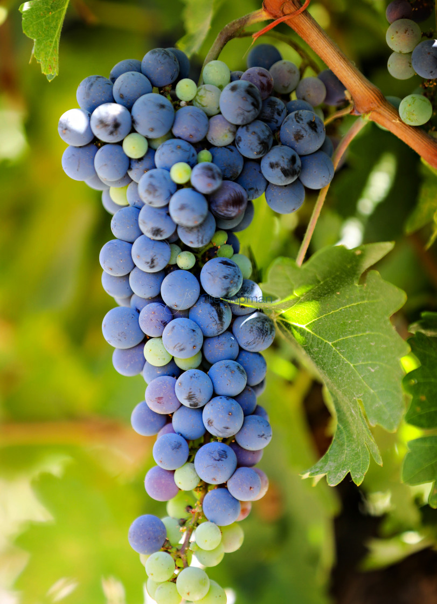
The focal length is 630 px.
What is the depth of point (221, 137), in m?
0.194
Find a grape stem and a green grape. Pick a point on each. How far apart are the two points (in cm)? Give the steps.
Grape stem: at (325, 190), depth ≈ 21.2 cm
Green grape: at (403, 35), depth ≈ 20.8 cm
Gap across the image ≈ 5.7 cm
Depth gap = 21.2 − 20.8 = 0.4 cm
Distance = √(gap across the image² + depth gap²) = √(5.7² + 0.4²) = 5.7 cm
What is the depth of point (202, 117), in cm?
19.2
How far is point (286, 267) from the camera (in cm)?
18.1
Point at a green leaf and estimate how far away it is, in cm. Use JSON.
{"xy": [346, 345], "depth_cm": 19.7}
